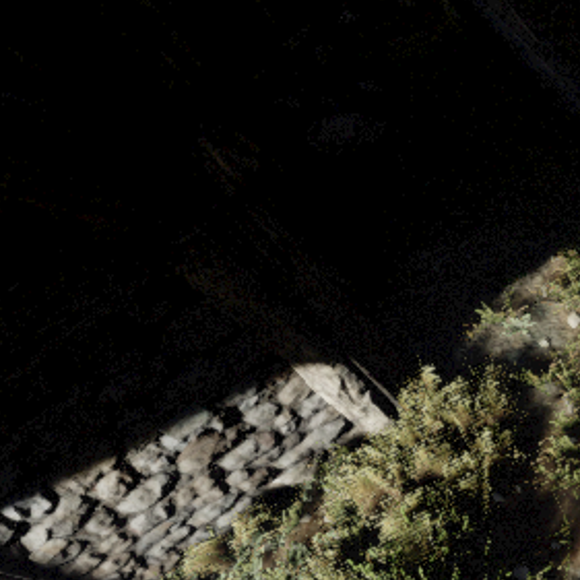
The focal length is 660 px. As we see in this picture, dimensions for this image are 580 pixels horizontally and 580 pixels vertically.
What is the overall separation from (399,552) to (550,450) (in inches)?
40.7

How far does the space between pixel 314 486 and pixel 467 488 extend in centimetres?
123

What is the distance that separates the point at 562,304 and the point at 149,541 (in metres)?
3.01

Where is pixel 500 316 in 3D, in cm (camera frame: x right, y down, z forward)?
(139, 19, 430)

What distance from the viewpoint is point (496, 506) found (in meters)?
3.50

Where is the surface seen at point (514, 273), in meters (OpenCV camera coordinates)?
(1.50, -0.09, 4.34)

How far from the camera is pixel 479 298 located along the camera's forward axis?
178 inches

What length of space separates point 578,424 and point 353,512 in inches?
57.4

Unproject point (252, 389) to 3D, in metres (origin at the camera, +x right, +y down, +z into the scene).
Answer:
(-0.20, 0.56, 3.63)

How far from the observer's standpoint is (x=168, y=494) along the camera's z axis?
3.96 meters

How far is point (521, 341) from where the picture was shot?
407 centimetres

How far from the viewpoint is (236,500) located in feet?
14.1

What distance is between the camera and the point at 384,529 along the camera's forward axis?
140 inches

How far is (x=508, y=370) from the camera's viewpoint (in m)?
3.99

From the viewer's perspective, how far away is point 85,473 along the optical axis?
143 inches

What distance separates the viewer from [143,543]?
424cm
